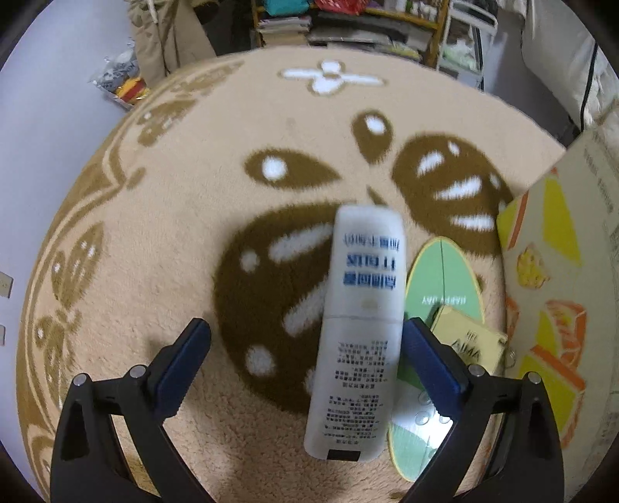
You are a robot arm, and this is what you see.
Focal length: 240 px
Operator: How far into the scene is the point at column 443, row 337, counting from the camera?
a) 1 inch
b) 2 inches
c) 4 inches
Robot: c
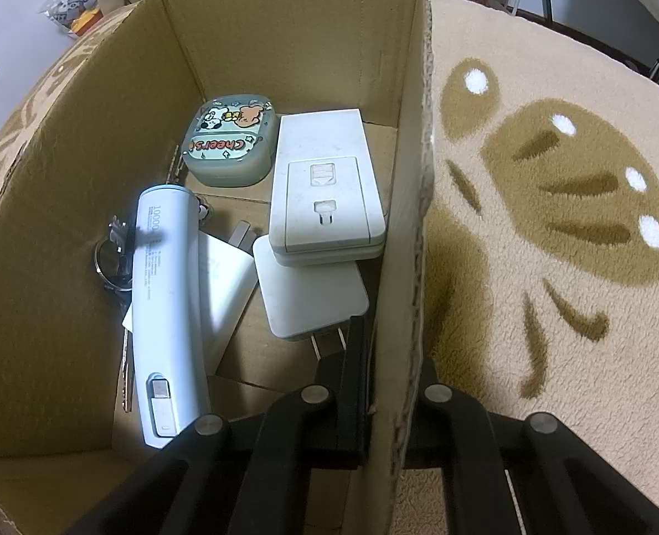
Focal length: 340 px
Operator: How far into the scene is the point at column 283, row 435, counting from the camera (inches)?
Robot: 3 inches
